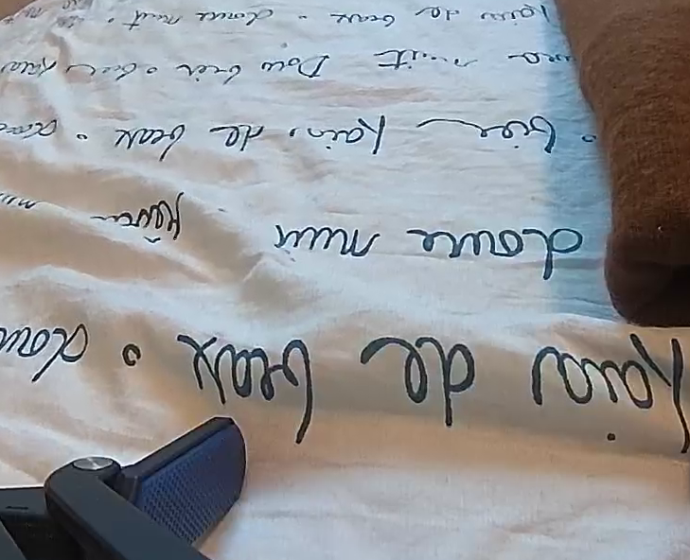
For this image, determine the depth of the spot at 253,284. Around 18.3 centimeters.
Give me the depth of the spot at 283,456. Roughly 15.0 centimeters.
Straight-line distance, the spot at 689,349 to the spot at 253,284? 10.8 centimeters or so.
